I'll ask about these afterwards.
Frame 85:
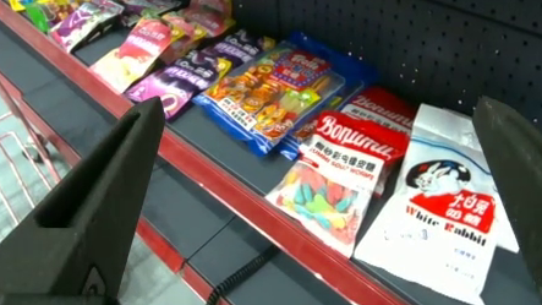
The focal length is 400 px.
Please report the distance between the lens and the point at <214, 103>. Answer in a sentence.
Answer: From the lens, the point at <214, 103> is about 61.0 cm away.
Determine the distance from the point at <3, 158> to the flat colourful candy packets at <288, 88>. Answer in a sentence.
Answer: The point at <3, 158> and the flat colourful candy packets at <288, 88> sit about 105.1 cm from each other.
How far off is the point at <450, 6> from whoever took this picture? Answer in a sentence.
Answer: The range from the camera to the point at <450, 6> is 51.3 cm.
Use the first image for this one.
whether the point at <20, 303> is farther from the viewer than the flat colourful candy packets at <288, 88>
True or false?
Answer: False.
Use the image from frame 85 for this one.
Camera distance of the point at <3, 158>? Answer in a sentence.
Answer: The range from the camera to the point at <3, 158> is 124.9 cm.
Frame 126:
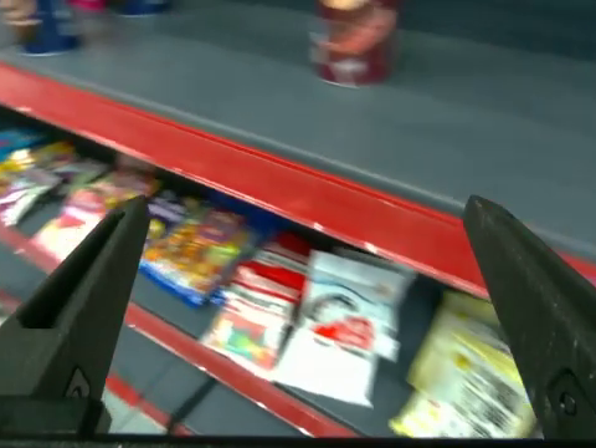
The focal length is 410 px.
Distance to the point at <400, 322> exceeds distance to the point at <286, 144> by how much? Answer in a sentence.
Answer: Taking the point at <286, 144> as the reference, the point at <400, 322> is farther away by 38.6 cm.
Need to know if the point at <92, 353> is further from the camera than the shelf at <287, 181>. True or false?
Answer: False.
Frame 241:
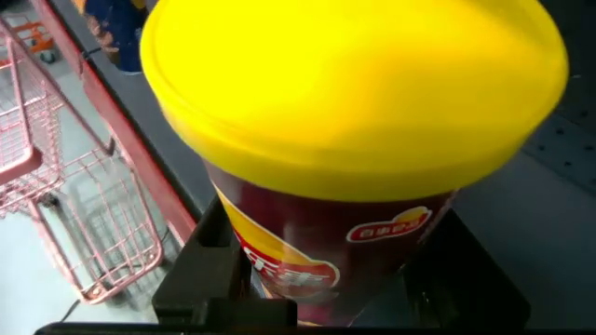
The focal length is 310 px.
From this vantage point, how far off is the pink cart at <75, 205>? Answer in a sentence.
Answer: The pink cart at <75, 205> lies at roughly 126.6 cm from the camera.
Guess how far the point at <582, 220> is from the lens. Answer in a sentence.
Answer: The point at <582, 220> has a depth from the camera of 27.1 cm.
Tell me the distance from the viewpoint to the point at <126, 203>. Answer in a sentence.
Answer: The camera sees the point at <126, 203> at a depth of 127.3 cm.
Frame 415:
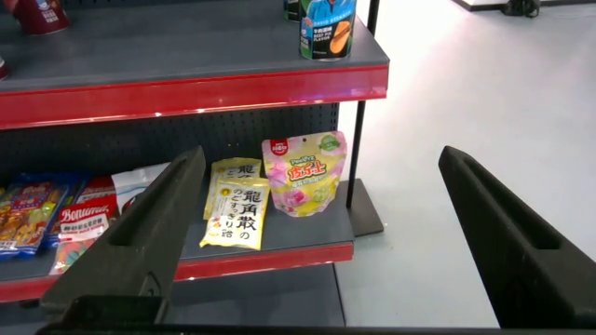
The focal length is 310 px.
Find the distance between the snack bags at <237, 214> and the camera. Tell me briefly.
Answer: The snack bags at <237, 214> sit 70.8 cm from the camera.
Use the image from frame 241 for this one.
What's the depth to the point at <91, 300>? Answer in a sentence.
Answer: In camera coordinates, the point at <91, 300> has a depth of 107.2 cm.
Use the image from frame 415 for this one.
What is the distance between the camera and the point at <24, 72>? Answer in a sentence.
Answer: The estimated depth of the point at <24, 72> from the camera is 36.7 cm.
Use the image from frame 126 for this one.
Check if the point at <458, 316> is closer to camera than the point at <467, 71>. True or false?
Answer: False.
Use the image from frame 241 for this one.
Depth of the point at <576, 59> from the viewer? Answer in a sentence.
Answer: In camera coordinates, the point at <576, 59> has a depth of 24.7 cm.
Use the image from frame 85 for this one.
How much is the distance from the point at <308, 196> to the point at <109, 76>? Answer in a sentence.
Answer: In the real scene, the point at <308, 196> and the point at <109, 76> are separated by 43.1 cm, point to point.
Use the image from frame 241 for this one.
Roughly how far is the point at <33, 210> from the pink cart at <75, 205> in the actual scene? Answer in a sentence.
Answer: distance from the point at <33, 210> to the pink cart at <75, 205> is roughly 17.0 cm
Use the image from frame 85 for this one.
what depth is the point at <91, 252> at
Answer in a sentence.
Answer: From where the picture was taken, the point at <91, 252> is about 8.5 cm away.
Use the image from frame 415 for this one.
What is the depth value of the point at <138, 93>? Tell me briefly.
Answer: The camera depth at the point at <138, 93> is 35.0 cm.
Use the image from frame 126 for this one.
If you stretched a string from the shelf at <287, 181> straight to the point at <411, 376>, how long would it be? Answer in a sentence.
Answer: The point at <411, 376> lies at a distance from the shelf at <287, 181> of about 45.1 cm.
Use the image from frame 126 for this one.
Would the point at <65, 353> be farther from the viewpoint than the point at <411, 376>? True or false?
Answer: False.
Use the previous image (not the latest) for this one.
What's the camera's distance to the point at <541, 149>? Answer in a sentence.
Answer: From the lens, the point at <541, 149> is about 30.0 cm away.
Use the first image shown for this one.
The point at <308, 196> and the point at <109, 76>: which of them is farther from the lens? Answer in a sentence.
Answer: Comparing the point at <308, 196> with the point at <109, 76>, the object at greater depth is the point at <109, 76>.
